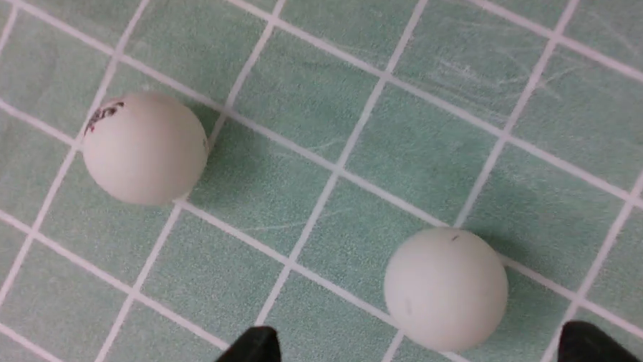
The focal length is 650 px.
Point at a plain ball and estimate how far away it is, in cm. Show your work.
Location: (446, 289)
Endpoints: (445, 226), (445, 352)
Size in the image = 352 - 226 = 126 px
Real size: about 4.0 cm
Distance = focal length * real size / size in the image = 650 * 4.0 / 126 = 20.6 cm
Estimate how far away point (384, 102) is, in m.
0.238
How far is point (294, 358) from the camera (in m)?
0.238
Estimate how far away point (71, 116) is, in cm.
25.5
